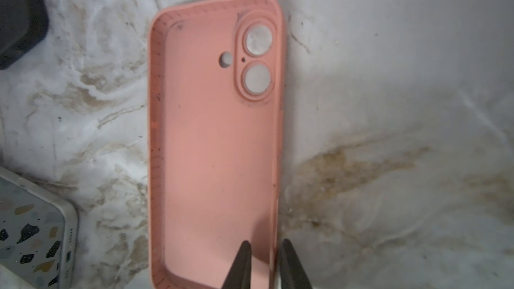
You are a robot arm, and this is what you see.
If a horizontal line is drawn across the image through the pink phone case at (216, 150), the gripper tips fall below it.
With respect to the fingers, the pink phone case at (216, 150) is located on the left.
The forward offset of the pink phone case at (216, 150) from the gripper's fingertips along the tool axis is 2.8 centimeters.
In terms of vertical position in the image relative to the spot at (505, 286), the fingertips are further up.
